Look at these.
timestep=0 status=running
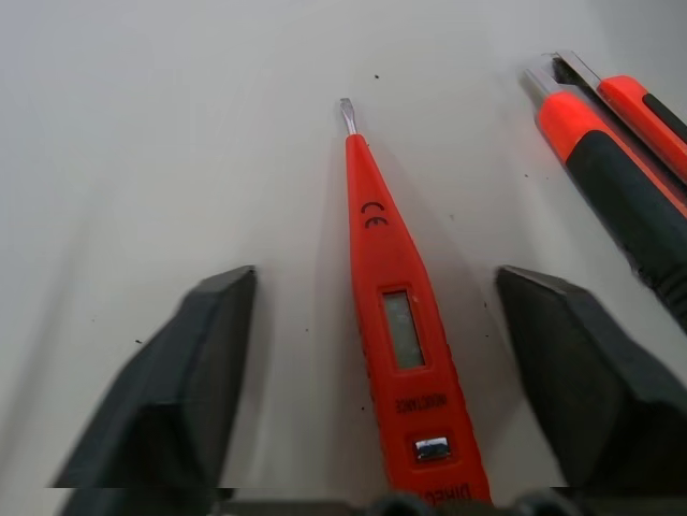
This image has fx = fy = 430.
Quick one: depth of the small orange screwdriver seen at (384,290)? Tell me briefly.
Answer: Roughly 9.4 cm from the viewpoint.
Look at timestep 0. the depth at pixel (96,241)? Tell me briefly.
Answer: Looks like 11.2 cm.
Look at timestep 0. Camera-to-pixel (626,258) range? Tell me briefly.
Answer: Close to 10.7 cm.
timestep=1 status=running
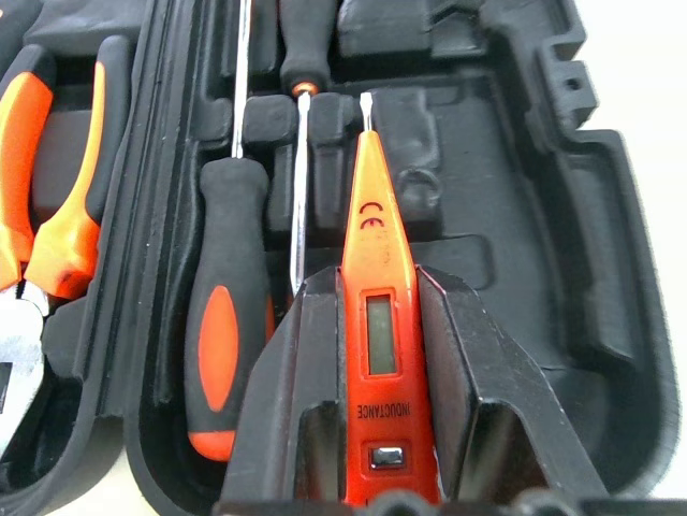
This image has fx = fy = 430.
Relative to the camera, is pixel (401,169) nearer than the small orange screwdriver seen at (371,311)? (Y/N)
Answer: N.
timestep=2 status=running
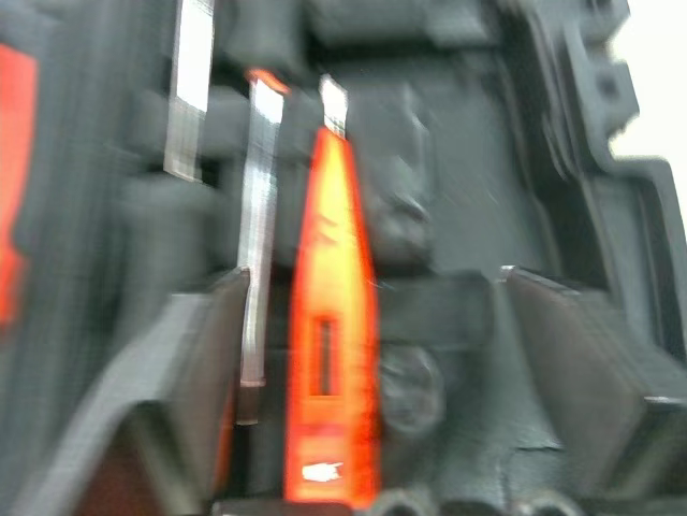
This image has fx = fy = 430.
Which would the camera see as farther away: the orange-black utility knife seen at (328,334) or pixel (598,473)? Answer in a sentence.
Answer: It would be the orange-black utility knife seen at (328,334).
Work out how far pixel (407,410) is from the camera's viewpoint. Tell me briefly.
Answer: About 10.1 cm from the camera.
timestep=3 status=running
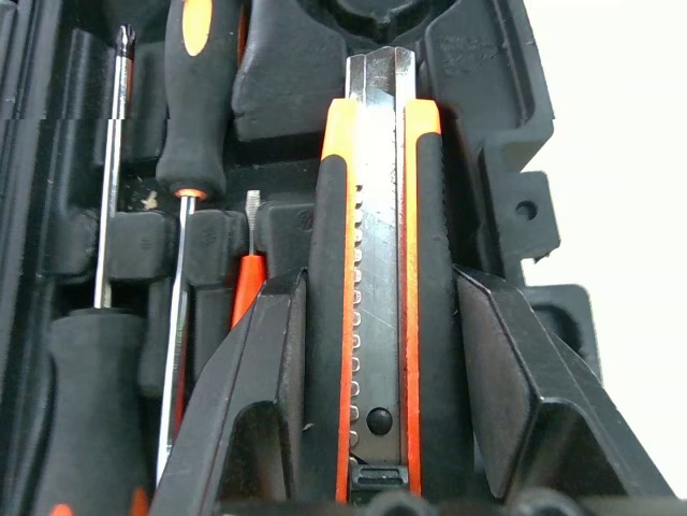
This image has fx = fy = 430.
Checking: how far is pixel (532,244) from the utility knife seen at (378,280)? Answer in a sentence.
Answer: They're about 3.7 cm apart.
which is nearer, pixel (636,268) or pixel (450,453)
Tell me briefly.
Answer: pixel (450,453)
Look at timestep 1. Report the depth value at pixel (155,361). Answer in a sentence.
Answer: It's about 11.9 cm away.
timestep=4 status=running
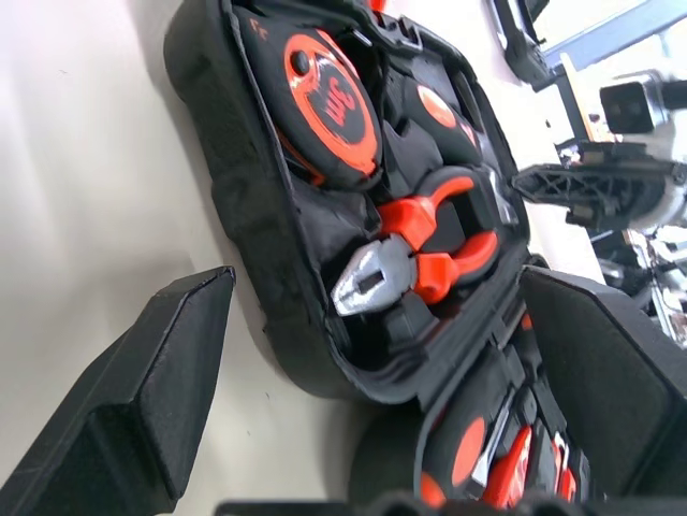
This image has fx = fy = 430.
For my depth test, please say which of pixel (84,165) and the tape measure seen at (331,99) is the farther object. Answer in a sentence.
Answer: My answer is the tape measure seen at (331,99).
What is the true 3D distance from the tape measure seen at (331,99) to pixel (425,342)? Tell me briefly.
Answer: Around 8.8 cm, point to point.
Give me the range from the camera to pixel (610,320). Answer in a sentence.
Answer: It's roughly 7.1 cm from the lens.
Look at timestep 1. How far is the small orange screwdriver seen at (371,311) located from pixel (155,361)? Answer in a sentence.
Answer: They're about 7.0 cm apart.
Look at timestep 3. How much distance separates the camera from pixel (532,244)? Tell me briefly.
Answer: 9.5 cm or so.
